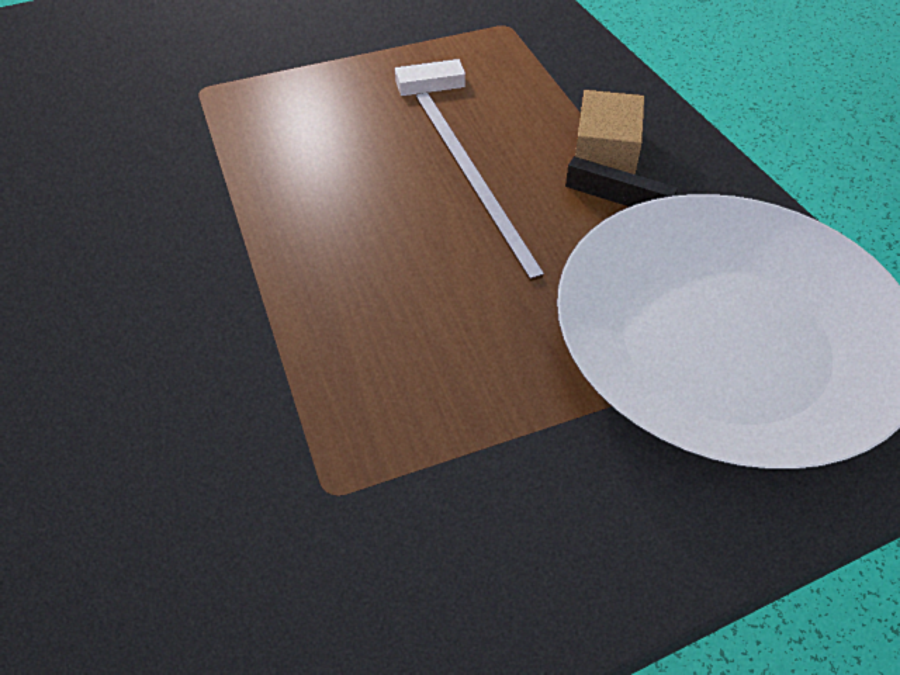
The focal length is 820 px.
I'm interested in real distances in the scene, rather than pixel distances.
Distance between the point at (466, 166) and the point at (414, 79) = 13.6 cm
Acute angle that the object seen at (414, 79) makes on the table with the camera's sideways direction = 13°
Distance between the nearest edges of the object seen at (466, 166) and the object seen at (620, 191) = 6.8 cm
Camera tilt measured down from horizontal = 51°
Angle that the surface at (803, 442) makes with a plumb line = 63°
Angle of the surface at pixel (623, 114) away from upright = 90°
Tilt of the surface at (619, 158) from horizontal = 90°
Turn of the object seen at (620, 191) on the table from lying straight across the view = 27°
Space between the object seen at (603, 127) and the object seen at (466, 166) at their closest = 8.3 cm
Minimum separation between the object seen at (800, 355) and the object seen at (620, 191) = 1.2 cm
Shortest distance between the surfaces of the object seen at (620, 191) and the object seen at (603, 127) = 0.7 cm
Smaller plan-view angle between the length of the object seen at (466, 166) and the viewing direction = 21°
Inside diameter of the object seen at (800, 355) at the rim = 26.1 cm
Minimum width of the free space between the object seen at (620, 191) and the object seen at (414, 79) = 17.5 cm
